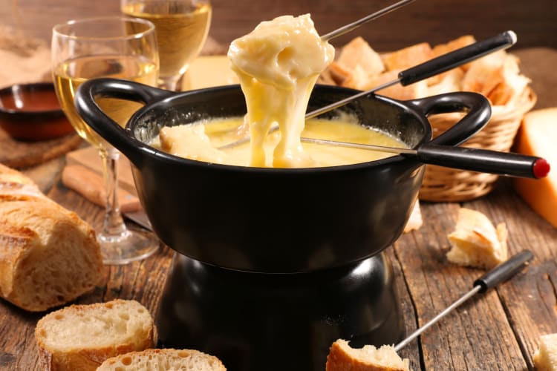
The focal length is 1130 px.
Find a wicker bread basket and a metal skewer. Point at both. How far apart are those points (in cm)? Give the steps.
Wicker bread basket: pixel (485, 140), depth ~ 95.4 cm
Metal skewer: pixel (419, 73), depth ~ 77.3 cm
Gap in the image plane ~ 8.7 cm
Depth gap = 95.4 - 77.3 = 18.1 cm
Distance = sqrt(gap in the image plane**2 + depth gap**2) = sqrt(8.7**2 + 18.1**2) = 20.1 cm
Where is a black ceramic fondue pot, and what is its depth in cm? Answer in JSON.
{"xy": [275, 194], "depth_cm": 66.7}
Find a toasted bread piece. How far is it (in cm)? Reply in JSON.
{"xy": [496, 78], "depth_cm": 98.0}
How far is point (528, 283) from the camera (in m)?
0.85
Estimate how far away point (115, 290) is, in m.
0.84
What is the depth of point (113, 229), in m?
0.91
